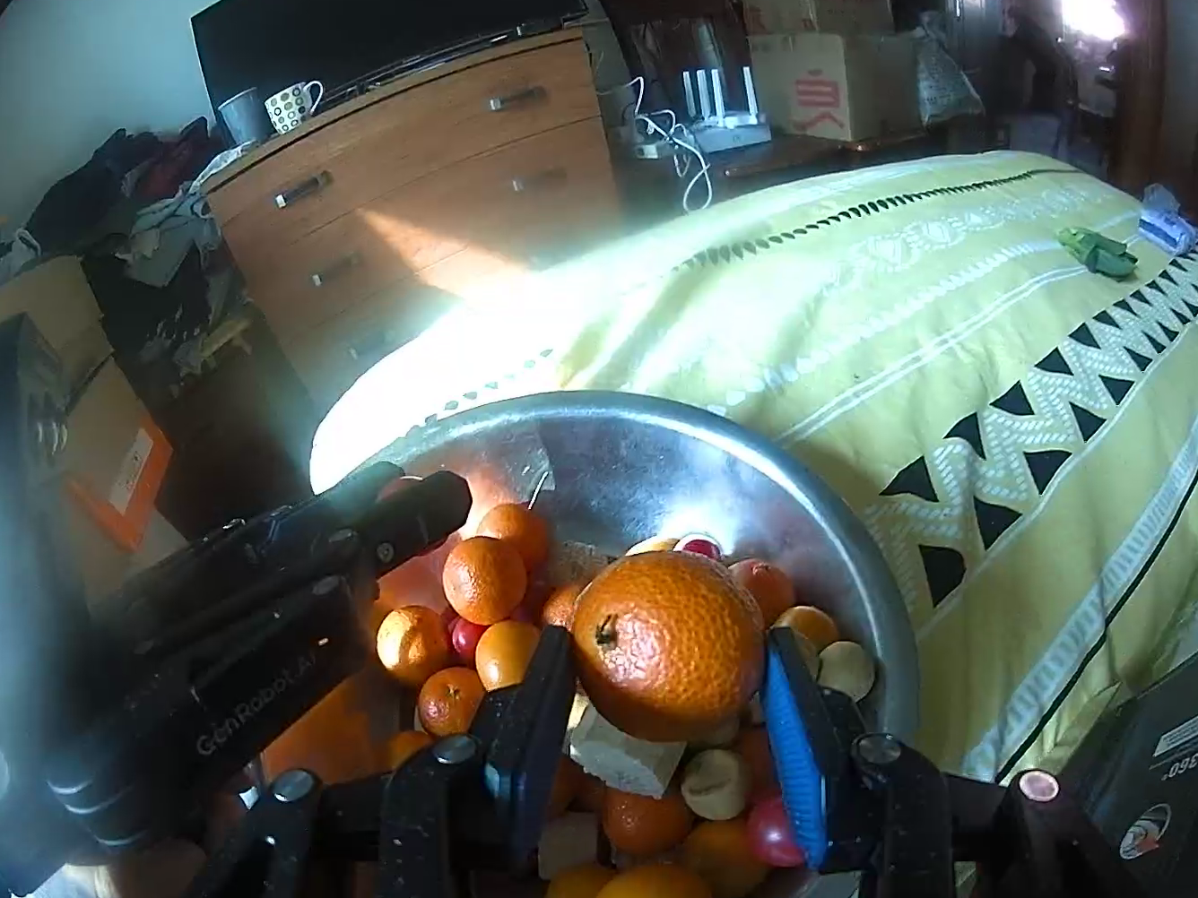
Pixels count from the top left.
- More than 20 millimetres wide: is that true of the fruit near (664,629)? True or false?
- true
